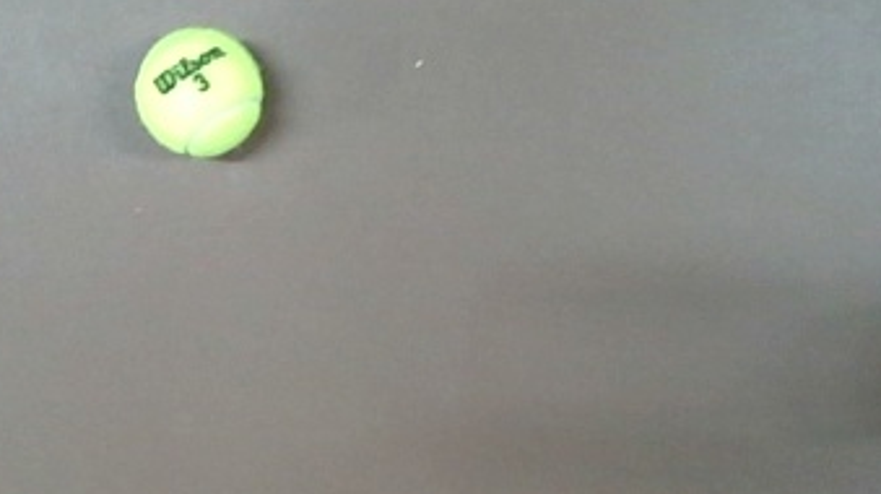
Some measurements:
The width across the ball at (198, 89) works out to 6.8 cm.
